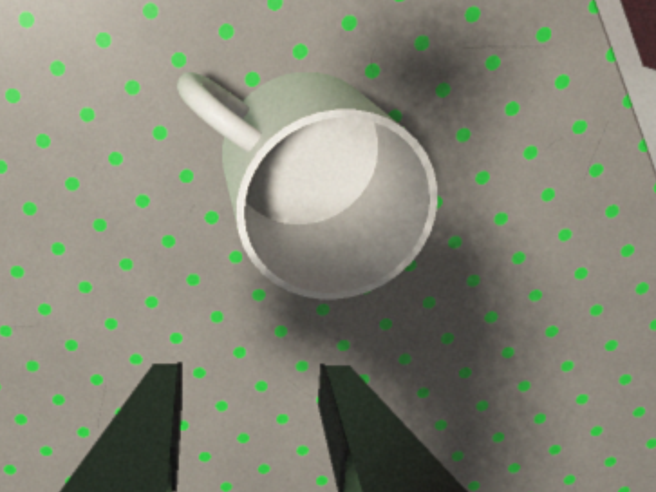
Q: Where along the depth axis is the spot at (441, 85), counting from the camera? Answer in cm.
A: 38.3cm
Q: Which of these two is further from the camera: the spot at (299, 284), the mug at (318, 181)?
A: the mug at (318, 181)
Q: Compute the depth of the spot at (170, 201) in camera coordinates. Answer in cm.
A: 37.8cm
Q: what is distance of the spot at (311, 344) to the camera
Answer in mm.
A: 426mm
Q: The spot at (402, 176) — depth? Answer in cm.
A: 34.8cm
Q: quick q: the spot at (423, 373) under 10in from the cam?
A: nope
